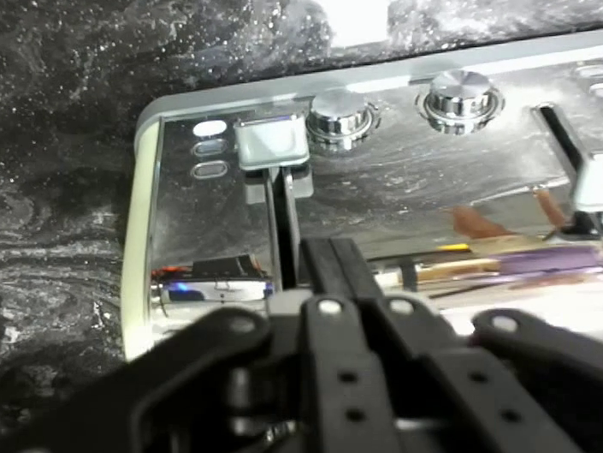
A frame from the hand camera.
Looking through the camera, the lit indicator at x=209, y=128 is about 0.305 m away.
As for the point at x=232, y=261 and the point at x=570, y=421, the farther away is the point at x=232, y=261.
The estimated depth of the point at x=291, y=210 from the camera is 0.267 m.
